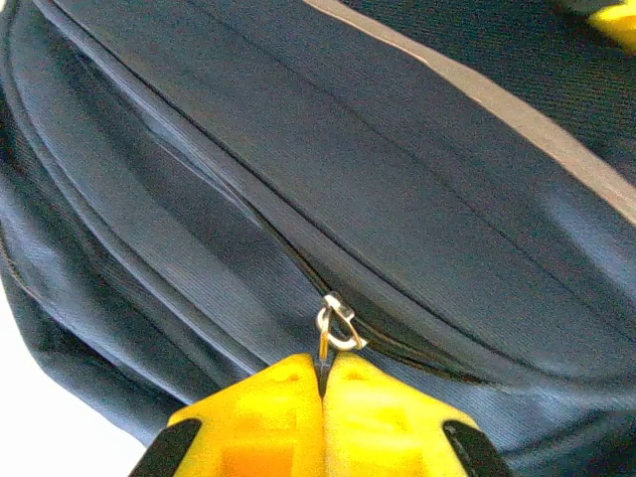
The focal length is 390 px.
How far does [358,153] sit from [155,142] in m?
0.070

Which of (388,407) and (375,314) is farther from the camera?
(375,314)

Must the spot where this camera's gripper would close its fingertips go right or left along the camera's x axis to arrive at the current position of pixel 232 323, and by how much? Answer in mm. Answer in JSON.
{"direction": "left", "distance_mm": 27}

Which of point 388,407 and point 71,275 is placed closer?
point 388,407

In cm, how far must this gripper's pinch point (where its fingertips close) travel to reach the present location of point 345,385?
2.0

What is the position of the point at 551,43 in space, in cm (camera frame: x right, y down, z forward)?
(6.5, -5.4, 10.7)

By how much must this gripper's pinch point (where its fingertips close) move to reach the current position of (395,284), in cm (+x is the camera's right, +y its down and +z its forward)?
(1.9, -2.2, 0.7)

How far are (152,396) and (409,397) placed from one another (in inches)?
4.53

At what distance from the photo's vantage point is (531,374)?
3.77 inches

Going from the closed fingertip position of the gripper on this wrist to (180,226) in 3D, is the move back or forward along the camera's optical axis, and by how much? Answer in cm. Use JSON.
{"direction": "forward", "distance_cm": 3.1}

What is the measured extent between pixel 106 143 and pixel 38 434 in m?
0.150

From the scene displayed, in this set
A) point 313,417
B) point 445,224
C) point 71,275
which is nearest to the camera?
point 313,417

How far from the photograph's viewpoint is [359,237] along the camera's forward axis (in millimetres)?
103

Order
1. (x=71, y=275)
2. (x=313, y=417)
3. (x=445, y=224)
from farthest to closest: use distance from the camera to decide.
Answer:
(x=71, y=275) → (x=445, y=224) → (x=313, y=417)

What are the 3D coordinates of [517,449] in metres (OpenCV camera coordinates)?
(0.058, 0.061, 0.111)

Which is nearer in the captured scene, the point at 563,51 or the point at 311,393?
the point at 311,393

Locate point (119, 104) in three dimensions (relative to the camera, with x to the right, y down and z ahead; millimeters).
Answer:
(-66, -45, 131)

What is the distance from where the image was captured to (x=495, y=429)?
0.111 m

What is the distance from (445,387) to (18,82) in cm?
16.4

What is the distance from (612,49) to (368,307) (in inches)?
3.83

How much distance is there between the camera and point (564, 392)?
0.315ft

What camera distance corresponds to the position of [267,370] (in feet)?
0.270

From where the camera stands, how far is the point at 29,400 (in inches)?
7.39

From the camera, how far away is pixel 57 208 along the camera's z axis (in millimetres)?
136

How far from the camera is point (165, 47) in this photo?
116 mm

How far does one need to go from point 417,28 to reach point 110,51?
3.60 inches

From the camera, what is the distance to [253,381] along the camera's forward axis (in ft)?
0.253
